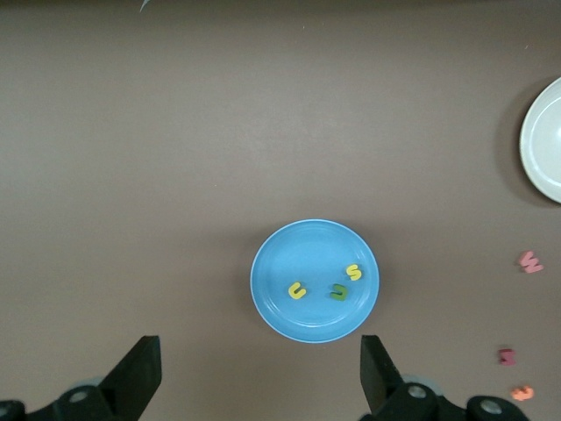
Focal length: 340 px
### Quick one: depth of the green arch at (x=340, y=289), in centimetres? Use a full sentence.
The distance from the camera to the green arch at (x=340, y=289) is 53.7 cm.

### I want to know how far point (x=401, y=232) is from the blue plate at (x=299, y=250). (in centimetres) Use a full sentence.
In the real scene, point (x=401, y=232) and the blue plate at (x=299, y=250) are separated by 16.3 cm, point to point.

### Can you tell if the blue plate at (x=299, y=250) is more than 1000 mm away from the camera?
nope

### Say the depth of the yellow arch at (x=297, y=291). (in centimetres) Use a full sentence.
From the viewpoint of this photo, the yellow arch at (x=297, y=291) is 54.1 cm away.

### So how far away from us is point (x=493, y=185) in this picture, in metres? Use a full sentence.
Point (x=493, y=185) sits 0.519 m from the camera.

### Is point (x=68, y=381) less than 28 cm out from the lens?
nope

